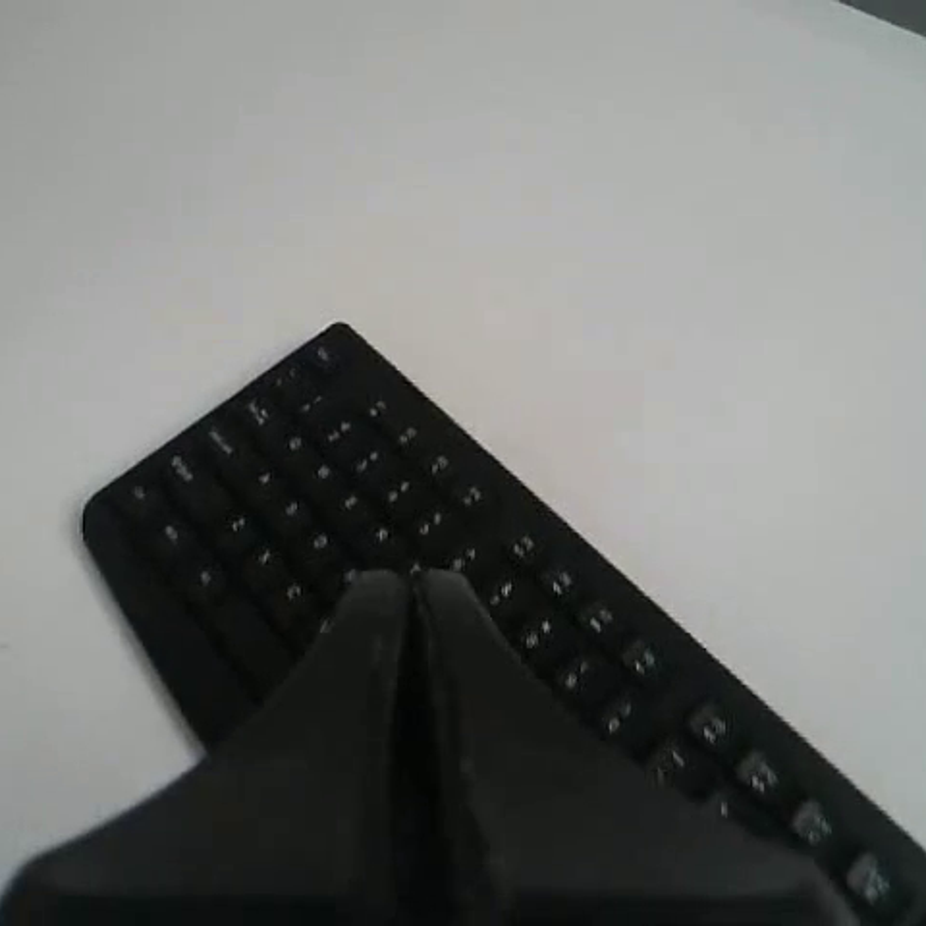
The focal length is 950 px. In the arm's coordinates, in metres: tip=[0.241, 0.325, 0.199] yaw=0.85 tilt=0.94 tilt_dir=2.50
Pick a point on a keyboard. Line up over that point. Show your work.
Keyboard: at (330, 473)
Going straight down, the gripper lands at: (461, 910)
Error right in the image ≈ -0.045 m
Error up in the image ≈ 0.152 m
Image right, in the arm's axes = (cos(yaw), sin(yaw)) = (cos(0.85), sin(0.85)) = (0.660, 0.751)
Image up, in the arm's axes = (-sin(yaw), cos(yaw)) = (-0.751, 0.660)
Move = error right × image right + error up × image up = -0.045 × (0.660, 0.751) + 0.152 × (-0.751, 0.660) = (-0.144, 0.067) m
Target = tip + move = (0.241, 0.325) + (-0.144, 0.067) = (0.097, 0.392) m
Distance to move = √((-0.144)² + 0.067²) = 0.159 m
Lined up to begin with (within 0.02 m)? 0.159 ≥ 0.02, so no
